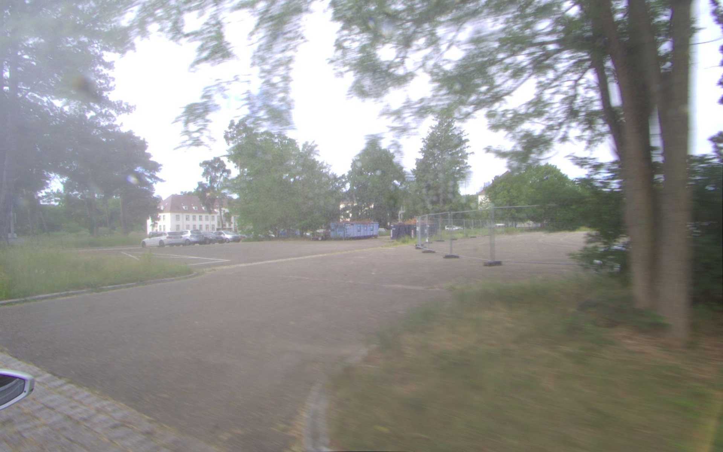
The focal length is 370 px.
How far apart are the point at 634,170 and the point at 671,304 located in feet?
4.56

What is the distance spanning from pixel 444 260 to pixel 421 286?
20.1 ft

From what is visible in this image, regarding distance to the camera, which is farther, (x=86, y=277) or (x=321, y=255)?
(x=321, y=255)

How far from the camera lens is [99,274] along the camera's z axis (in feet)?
34.7

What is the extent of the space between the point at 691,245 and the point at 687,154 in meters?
0.81

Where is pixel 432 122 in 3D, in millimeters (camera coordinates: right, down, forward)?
(348, -521, 1823)

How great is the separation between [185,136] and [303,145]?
1.44 m

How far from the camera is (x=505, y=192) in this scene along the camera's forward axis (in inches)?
2895

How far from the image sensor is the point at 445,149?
4439 mm

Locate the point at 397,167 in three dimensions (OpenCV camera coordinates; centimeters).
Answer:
(42, -75, 437)

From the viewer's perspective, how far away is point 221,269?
14.2 metres

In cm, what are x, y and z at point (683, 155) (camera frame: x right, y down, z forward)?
(299, -69, 344)

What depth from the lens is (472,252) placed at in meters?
19.2

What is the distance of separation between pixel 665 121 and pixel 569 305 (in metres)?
2.71

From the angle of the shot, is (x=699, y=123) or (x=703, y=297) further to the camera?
(x=703, y=297)

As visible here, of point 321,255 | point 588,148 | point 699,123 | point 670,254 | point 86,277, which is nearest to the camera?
point 699,123

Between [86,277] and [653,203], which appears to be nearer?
[653,203]

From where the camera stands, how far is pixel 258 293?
27.6 ft

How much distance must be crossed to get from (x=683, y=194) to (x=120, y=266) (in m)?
13.3

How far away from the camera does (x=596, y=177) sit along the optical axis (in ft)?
18.9

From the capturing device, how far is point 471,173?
4229 millimetres

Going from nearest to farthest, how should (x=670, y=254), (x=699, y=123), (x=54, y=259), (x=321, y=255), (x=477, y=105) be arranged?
(x=477, y=105) < (x=699, y=123) < (x=670, y=254) < (x=54, y=259) < (x=321, y=255)

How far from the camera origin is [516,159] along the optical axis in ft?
28.9
